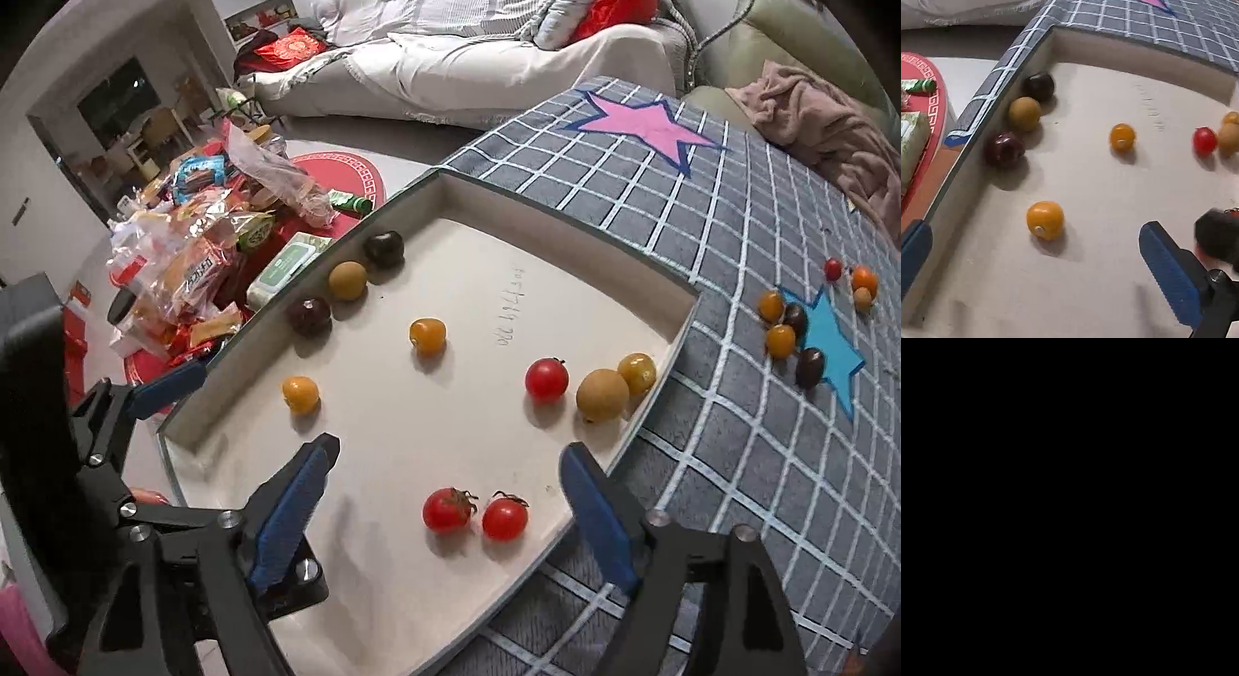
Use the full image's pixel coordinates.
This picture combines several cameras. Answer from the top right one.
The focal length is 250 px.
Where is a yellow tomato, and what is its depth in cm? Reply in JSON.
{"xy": [1044, 219], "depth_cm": 13.5}
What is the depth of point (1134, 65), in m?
0.23
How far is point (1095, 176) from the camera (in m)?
0.17
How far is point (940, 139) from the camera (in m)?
0.45
